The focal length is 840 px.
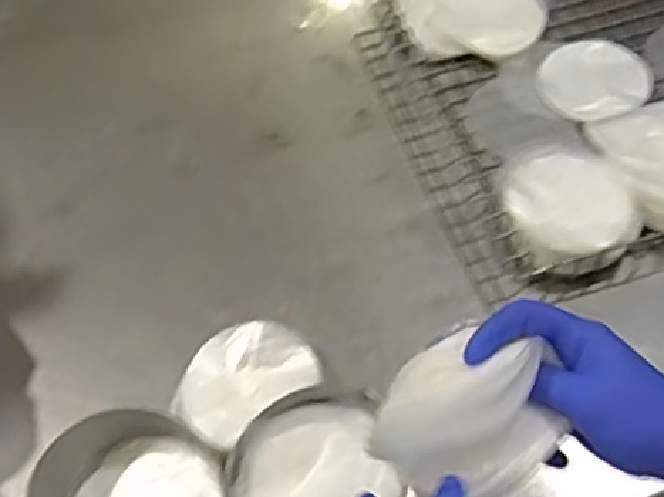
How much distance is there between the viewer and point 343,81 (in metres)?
1.004

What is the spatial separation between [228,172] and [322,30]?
23.0cm

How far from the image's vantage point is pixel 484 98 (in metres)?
0.973

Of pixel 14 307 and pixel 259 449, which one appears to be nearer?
pixel 259 449

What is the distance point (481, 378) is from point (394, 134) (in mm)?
530

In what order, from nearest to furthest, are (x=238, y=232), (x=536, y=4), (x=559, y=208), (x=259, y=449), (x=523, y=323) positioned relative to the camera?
1. (x=523, y=323)
2. (x=259, y=449)
3. (x=559, y=208)
4. (x=238, y=232)
5. (x=536, y=4)

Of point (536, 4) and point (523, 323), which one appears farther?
point (536, 4)

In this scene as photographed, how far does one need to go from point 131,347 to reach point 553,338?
0.480 metres

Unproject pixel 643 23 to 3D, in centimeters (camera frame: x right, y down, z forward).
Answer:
(37.5, -26.8, 101.6)

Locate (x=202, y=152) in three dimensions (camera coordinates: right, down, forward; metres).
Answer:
(-0.143, -0.104, 0.959)

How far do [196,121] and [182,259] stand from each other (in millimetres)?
196

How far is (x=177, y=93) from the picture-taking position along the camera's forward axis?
3.386 feet

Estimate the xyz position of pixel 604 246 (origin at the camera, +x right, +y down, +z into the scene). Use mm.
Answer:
(259, -1, 782)

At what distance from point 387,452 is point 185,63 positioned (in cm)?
72.0

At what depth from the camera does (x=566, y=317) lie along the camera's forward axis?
0.471m

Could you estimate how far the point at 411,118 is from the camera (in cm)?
96.0

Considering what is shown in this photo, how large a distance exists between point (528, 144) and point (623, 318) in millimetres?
235

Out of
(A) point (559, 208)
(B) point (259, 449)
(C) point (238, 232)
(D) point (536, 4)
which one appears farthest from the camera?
(D) point (536, 4)

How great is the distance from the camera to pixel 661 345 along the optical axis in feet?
2.533

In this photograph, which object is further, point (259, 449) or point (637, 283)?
point (637, 283)

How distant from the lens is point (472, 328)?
1.613 feet

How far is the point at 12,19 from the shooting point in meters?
1.124

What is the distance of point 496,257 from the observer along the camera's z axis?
82.7cm
